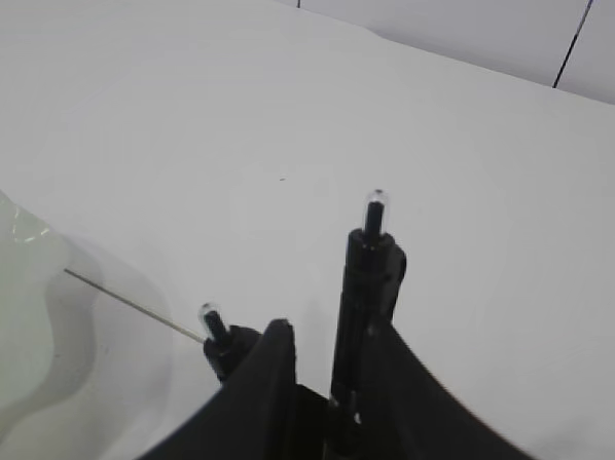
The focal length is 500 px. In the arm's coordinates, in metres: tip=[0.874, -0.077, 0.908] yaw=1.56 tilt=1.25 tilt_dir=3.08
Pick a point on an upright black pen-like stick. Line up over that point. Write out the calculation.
Upright black pen-like stick: pixel (368, 268)
Where the gripper would land: (308, 401)
Error right in the picture ≈ 0.008 m
Error up in the picture ≈ 0.008 m
Picture right, in the arm's axes = (cos(yaw), sin(yaw)) = (cos(1.56), sin(1.56)) = (0.011, 1.000)
Picture up, in the arm's axes = (-sin(yaw), cos(yaw)) = (-1.000, 0.011)
Move = error right × picture right + error up × picture up = 0.008 × (0.011, 1.000) + 0.008 × (-1.000, 0.011) = (-0.008, 0.008) m
Goal = tip + move = (0.874, -0.077) + (-0.008, 0.008) = (0.866, -0.069) m
Distance to move = √((-0.008)² + 0.008²) = 0.011 m
Lined up before the move (within 0.02 m)? 0.011 < 0.02, so yes
